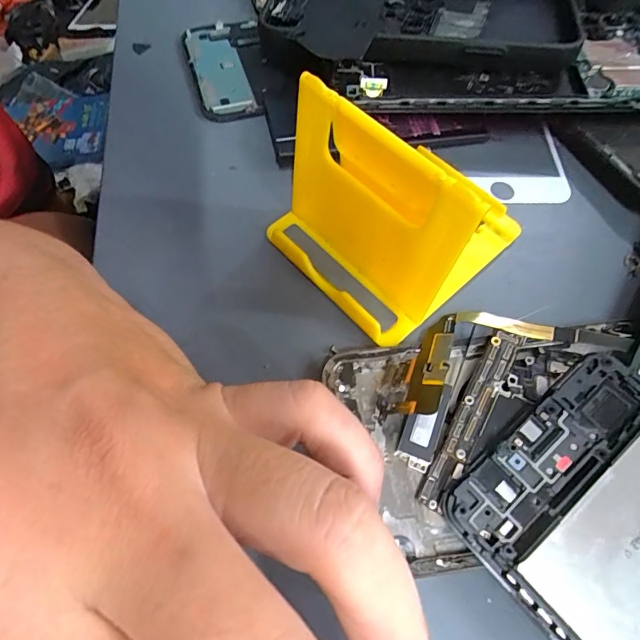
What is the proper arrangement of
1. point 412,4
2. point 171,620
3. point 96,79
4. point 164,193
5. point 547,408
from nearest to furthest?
point 171,620, point 547,408, point 164,193, point 412,4, point 96,79

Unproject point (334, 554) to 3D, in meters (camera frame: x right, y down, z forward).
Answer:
(0.003, 0.044, 0.081)

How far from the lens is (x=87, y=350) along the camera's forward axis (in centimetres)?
10.0

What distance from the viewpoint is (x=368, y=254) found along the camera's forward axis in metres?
0.16

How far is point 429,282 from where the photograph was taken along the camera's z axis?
14.4 centimetres

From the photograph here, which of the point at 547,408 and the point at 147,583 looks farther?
the point at 547,408

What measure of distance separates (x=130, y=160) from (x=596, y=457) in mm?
213

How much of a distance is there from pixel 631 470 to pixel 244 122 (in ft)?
0.66

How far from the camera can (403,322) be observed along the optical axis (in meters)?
0.16

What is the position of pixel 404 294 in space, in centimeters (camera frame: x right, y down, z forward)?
(3.0, -0.9, 15.6)

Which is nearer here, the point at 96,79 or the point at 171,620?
the point at 171,620

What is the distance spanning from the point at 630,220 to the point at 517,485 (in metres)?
0.14

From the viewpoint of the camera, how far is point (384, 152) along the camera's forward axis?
0.408 ft

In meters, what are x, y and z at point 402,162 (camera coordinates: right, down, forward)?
(0.023, -0.044, 0.120)

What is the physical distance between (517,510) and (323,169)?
0.402 ft

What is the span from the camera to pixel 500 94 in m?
0.19

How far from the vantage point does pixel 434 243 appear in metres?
0.13

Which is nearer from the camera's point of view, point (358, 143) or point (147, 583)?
point (147, 583)

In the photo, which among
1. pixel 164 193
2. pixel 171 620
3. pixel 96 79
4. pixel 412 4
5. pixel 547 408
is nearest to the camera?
pixel 171 620

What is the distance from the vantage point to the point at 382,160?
0.424ft

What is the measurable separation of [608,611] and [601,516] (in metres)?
0.02

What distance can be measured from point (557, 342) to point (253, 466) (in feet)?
0.38

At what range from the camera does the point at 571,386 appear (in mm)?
132
